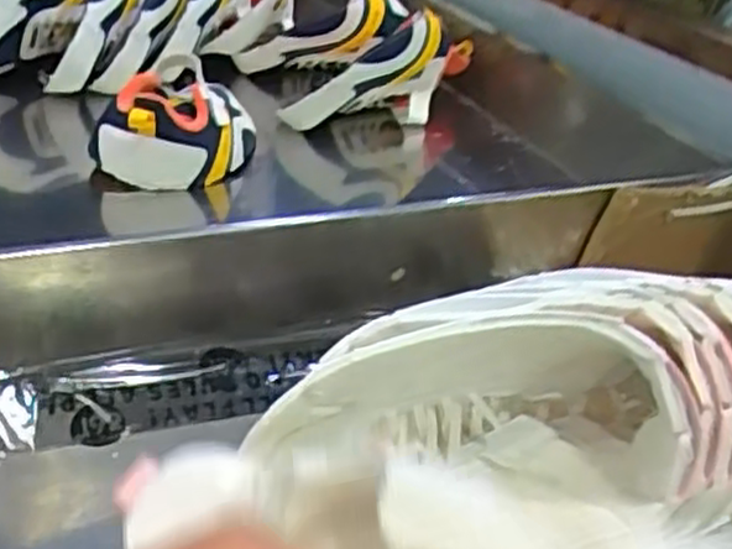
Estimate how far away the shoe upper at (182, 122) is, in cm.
91.3
